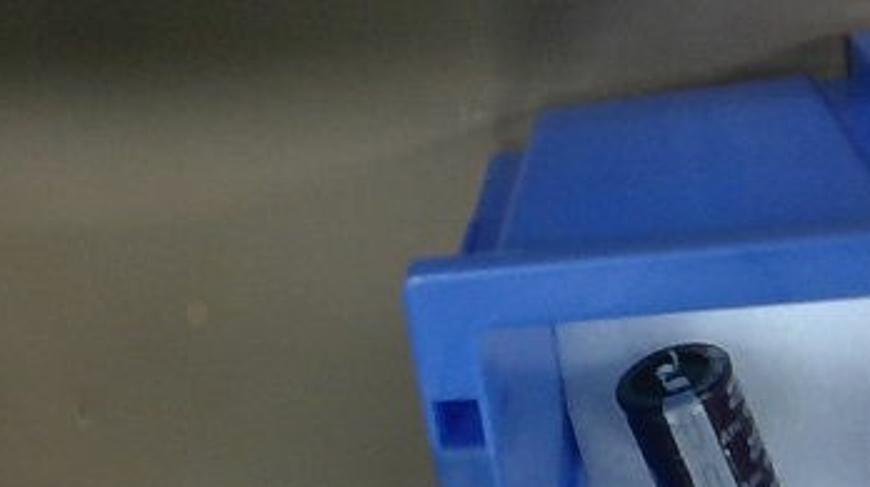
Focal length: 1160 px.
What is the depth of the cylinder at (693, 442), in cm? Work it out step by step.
Real span ≈ 2.8 cm
Edge pixels: (645, 462), (751, 419)
Apparent span = √((751 - 645)² + (462 - 419)²) = 114 px
Distance from the camera = focal length · real span / apparent span = 1160 · 2.8 / 114 = 28.5 cm
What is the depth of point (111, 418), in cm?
39.1
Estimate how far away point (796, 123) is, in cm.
26.3
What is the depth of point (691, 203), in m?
0.223
